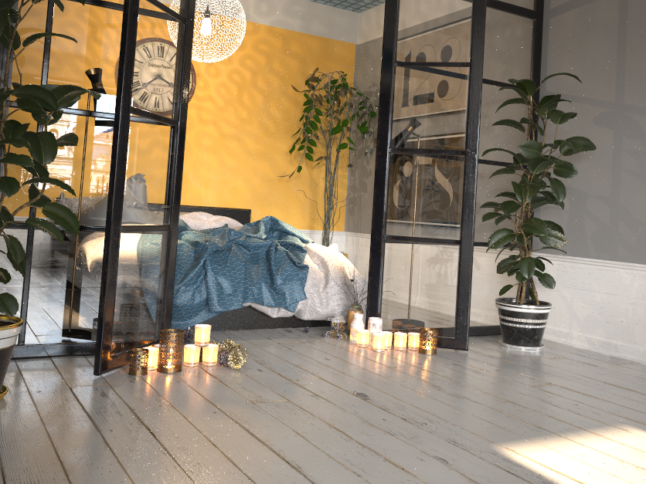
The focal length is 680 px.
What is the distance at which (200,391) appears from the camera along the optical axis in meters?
3.01

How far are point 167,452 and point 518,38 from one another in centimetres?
385

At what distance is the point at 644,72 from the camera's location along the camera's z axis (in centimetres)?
418

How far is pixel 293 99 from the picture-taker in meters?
6.92

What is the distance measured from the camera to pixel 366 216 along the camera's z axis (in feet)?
22.9

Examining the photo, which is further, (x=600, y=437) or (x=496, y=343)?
(x=496, y=343)

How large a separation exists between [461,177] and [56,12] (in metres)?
2.45

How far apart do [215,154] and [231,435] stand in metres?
4.42

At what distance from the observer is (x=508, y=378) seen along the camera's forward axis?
3.57m

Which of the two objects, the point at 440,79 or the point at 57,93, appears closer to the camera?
the point at 57,93

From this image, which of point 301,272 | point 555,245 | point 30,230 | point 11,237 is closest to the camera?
point 11,237

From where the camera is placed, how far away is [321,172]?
7.14 meters

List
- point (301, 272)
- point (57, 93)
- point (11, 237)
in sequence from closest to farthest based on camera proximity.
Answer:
point (11, 237), point (57, 93), point (301, 272)

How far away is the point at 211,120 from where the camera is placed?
6.52 m

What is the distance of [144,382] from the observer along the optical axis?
3.10m

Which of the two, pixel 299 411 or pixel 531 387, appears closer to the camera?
pixel 299 411

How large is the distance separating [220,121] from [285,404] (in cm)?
419

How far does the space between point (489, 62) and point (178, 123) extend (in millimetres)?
2327

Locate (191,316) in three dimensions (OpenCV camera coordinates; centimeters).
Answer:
(-80, 44, 424)

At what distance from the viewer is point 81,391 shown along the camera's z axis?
114 inches

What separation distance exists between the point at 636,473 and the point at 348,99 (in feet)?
16.5

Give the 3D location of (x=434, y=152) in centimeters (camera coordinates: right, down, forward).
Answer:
(70, -56, 421)

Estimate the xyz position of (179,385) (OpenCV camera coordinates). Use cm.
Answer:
(-62, 62, 308)
